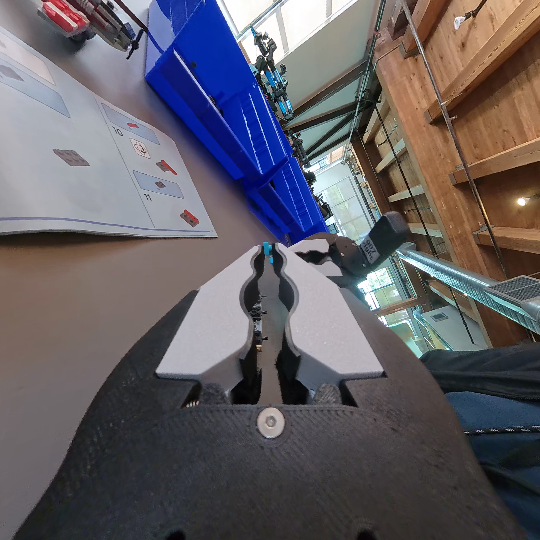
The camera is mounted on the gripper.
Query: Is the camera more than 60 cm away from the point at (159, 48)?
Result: nope
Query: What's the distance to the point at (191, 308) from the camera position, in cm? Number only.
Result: 8.6
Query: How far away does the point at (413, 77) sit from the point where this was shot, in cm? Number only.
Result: 406.8
